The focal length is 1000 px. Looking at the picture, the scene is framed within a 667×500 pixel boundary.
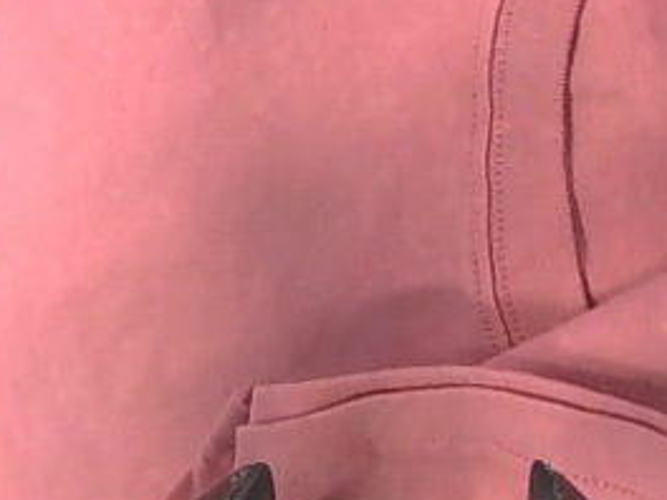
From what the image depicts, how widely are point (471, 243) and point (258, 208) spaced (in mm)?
60

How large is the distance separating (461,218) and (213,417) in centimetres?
9.6

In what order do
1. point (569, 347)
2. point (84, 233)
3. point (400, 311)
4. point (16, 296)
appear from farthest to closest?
point (16, 296)
point (84, 233)
point (400, 311)
point (569, 347)

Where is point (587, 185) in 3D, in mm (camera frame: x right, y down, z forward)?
(52, -13, 201)

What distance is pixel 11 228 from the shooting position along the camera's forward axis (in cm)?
31.3

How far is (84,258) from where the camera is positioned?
295mm

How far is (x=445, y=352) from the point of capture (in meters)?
0.225

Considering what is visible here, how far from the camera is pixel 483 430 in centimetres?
20.4

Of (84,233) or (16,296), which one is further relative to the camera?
(16,296)

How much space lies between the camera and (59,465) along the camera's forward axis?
12.38 inches

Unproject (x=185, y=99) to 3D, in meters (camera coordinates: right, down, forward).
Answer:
(-0.037, -0.038, 0.264)

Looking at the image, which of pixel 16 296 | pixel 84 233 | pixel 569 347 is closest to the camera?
pixel 569 347

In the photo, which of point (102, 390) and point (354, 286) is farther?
point (102, 390)

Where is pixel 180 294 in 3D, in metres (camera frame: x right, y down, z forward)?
(-0.041, 0.012, 0.274)

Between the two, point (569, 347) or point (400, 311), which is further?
point (400, 311)

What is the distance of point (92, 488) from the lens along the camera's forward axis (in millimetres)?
306

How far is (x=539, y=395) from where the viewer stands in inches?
7.62

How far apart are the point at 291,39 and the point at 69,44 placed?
7.7cm

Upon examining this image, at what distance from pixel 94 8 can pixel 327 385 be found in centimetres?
13.1

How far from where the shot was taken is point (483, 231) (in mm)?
215

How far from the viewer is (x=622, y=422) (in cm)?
18.4

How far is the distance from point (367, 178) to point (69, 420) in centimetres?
13.5

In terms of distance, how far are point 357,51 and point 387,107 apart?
0.015 meters
